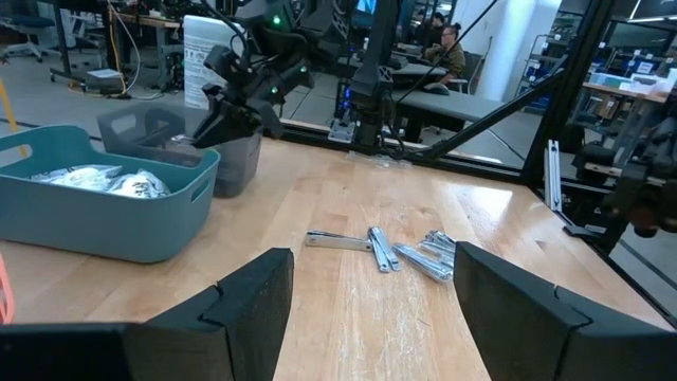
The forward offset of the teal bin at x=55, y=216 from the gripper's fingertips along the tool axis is 17.2 cm.
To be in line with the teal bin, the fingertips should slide 25.9 cm left.
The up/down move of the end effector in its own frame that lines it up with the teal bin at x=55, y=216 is 6.3 cm down.
